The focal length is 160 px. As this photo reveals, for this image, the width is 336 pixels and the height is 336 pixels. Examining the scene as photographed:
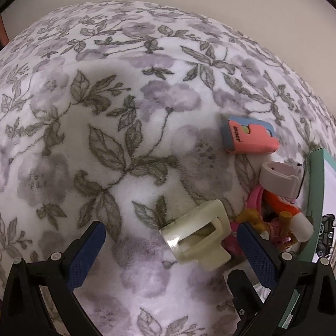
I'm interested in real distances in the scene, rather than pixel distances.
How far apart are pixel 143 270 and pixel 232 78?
257 mm

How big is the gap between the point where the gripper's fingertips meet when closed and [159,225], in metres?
0.011

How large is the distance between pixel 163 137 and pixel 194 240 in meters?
0.100

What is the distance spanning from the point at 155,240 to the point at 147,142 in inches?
3.52

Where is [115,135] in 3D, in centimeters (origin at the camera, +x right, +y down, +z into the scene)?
(-5.0, -3.2, 14.4)

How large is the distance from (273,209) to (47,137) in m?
0.245

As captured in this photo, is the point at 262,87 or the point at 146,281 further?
the point at 262,87

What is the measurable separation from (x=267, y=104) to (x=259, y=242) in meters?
0.208

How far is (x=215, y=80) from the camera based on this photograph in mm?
183

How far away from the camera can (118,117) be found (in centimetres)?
15.0

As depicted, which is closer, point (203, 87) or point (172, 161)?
point (172, 161)

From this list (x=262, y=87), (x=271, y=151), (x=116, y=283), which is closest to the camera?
(x=116, y=283)

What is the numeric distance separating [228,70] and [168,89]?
0.110m

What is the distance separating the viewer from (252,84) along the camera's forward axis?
0.196m

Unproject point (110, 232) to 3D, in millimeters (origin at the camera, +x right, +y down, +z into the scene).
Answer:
(-50, 55, 122)

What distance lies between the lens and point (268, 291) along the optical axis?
0.126 m

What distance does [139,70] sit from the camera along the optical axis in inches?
6.65

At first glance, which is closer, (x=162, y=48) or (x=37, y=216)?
(x=37, y=216)

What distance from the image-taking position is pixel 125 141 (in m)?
0.145

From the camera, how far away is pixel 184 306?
0.113m

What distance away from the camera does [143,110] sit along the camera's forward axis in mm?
156

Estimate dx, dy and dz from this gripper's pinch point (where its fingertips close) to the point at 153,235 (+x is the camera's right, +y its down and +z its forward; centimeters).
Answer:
(-1.4, 1.5, 0.0)

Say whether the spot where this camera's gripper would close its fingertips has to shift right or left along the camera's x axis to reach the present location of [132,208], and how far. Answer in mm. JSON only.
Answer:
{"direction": "left", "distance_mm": 32}

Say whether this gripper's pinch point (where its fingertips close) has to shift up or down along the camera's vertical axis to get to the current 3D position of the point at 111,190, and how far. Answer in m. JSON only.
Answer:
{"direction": "up", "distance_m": 0.023}

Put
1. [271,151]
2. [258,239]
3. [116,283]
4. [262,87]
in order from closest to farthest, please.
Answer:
[258,239]
[116,283]
[271,151]
[262,87]

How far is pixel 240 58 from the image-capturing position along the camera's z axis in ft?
0.692

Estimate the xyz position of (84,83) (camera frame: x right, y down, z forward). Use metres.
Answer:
(-0.101, -0.104, 0.153)
